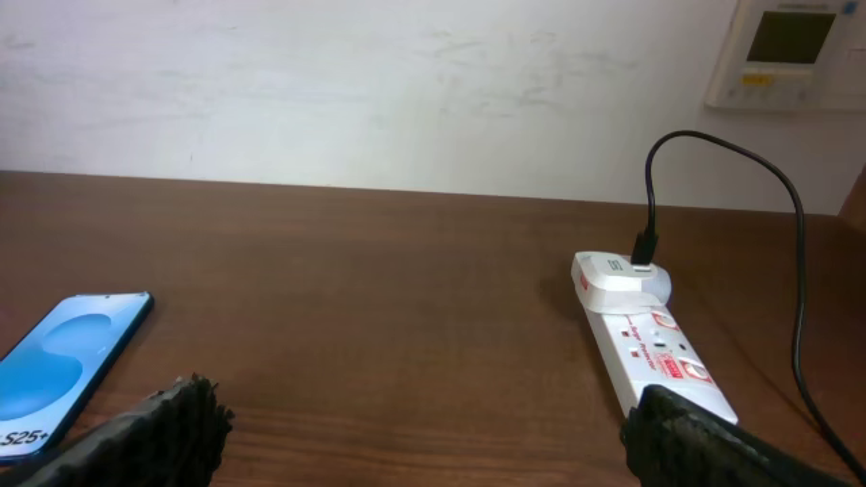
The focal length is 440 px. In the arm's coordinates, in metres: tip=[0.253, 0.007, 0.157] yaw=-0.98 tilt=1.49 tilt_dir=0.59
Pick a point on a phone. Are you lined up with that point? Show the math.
Phone: at (56, 365)
Going straight down, the gripper lands: below the picture
Gap right in the picture ≈ -0.260 m
Gap up in the picture ≈ 0.156 m
Picture right, in the arm's axes = (cos(yaw), sin(yaw)) = (cos(-0.98), sin(-0.98)) = (0.557, -0.830)
Picture up, in the arm's axes = (-sin(yaw), cos(yaw)) = (0.830, 0.557)
Move = gap right × picture right + gap up × picture up = -0.260 × (0.557, -0.830) + 0.156 × (0.830, 0.557) = (-0.015, 0.303) m
Target = tip + move = (0.253, 0.007) + (-0.015, 0.303) = (0.238, 0.310) m
Length of the move = √((-0.015)² + 0.303²) = 0.303 m
Lined up (within 0.02 m)? 0.303 ≥ 0.02, so no
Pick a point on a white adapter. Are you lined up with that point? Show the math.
White adapter: at (624, 290)
Going straight down, the gripper lands: below the picture
Gap right in the picture ≈ 0.155 m
Gap up in the picture ≈ 0.219 m
Picture right, in the arm's axes = (cos(yaw), sin(yaw)) = (cos(-0.98), sin(-0.98)) = (0.557, -0.830)
Picture up, in the arm's axes = (-sin(yaw), cos(yaw)) = (0.830, 0.557)
Move = gap right × picture right + gap up × picture up = 0.155 × (0.557, -0.830) + 0.219 × (0.830, 0.557) = (0.268, -0.007) m
Target = tip + move = (0.253, 0.007) + (0.268, -0.007) = (0.521, 0.000) m
Length of the move = √(0.268² + (-0.007)²) = 0.268 m
Lined up (within 0.02 m)? 0.268 ≥ 0.02, so no
